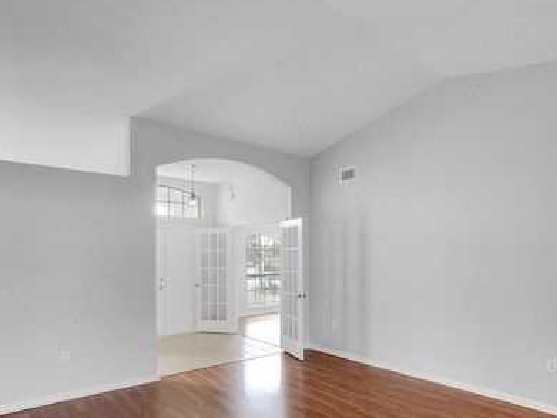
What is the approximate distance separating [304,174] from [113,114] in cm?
287

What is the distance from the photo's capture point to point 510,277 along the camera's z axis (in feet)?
12.0

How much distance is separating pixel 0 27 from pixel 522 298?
491 centimetres

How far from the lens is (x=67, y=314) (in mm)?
3653

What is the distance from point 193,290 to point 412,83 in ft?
16.4

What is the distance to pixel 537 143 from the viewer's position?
3631 mm

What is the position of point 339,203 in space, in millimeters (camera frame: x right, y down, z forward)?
(882, -51, 5423)

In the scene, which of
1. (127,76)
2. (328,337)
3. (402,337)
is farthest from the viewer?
(328,337)

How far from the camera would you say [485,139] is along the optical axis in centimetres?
400

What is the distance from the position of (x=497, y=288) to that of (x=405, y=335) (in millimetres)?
1210

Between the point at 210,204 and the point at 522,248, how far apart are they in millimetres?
5927

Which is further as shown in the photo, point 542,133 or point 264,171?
point 264,171

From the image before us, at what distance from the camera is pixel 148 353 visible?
4.08 metres

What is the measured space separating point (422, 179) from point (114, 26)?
11.4 feet

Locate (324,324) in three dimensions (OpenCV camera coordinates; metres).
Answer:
(0.68, 1.75, 5.45)

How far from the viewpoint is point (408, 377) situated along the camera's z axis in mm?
4256

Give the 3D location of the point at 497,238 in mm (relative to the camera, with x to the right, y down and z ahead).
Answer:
(2220, 324, 3789)

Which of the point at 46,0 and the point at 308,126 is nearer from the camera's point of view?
the point at 46,0

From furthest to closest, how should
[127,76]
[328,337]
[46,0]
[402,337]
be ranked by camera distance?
1. [328,337]
2. [402,337]
3. [127,76]
4. [46,0]

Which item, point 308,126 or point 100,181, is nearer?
point 100,181

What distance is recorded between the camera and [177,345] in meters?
5.76

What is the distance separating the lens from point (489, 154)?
13.0 ft

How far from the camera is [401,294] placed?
14.8 feet
